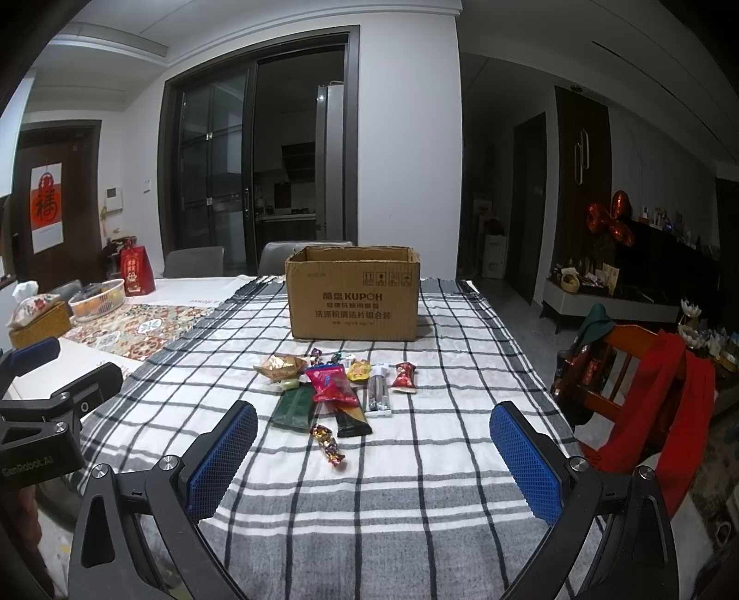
**Question:** Give the pixel coordinates of a checked cloth.
**Answer:** (370, 498)

**Question:** How far from the camera would you say the wrapped candy located at (328, 444) is? Roughly is fine.
**Answer:** approximately 11 in

**Question:** Point to a dark green flat packet.
**Answer:** (292, 405)

**Question:** From the camera, how far is the gold crinkled packet located at (280, 364)? Roughly is fine.
**Answer:** approximately 15 in

